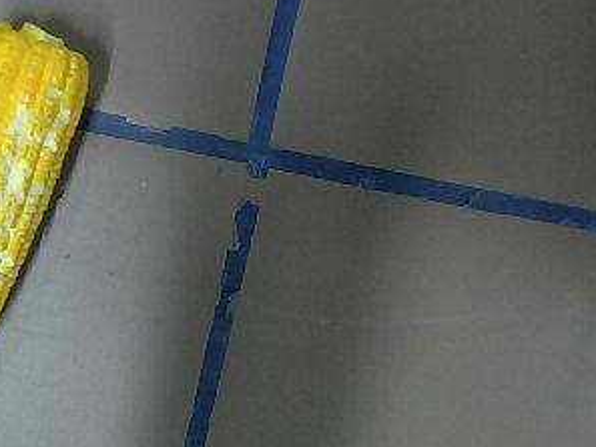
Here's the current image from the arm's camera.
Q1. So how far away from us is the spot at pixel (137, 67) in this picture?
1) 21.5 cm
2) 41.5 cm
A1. 2

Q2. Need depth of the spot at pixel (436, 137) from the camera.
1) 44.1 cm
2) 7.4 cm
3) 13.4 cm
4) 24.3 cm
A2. 1

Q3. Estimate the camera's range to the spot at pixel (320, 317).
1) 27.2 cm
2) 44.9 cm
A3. 2

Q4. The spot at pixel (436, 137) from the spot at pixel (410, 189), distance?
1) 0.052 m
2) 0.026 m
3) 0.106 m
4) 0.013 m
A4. 2

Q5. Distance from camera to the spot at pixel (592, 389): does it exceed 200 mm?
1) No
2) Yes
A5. 2

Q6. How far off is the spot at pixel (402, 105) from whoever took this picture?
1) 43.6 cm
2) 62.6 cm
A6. 1

